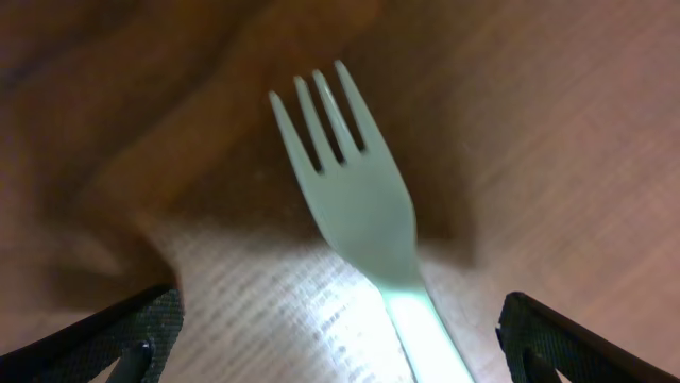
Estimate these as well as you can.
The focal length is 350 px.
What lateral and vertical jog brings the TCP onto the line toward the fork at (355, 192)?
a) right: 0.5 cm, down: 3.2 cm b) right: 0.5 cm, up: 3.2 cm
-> b
